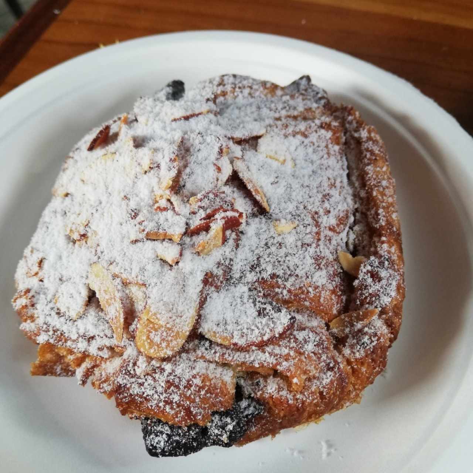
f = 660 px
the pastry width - 96 mm
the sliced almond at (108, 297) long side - 22 mm
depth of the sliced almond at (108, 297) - 173 mm
